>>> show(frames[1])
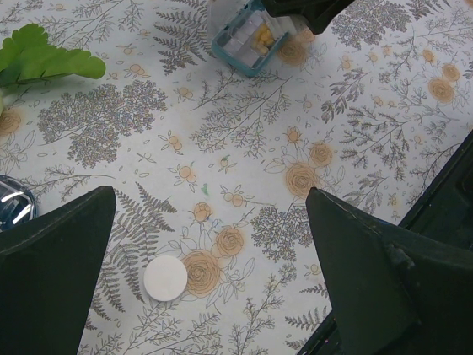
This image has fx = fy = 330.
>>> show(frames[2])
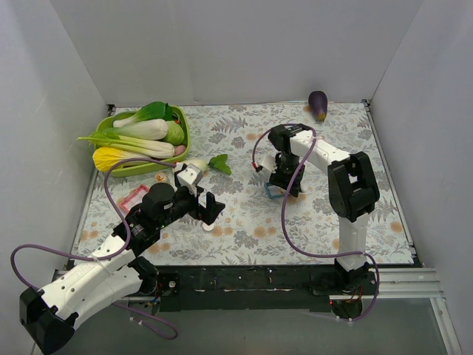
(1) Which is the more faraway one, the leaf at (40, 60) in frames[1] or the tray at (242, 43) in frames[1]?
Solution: tray
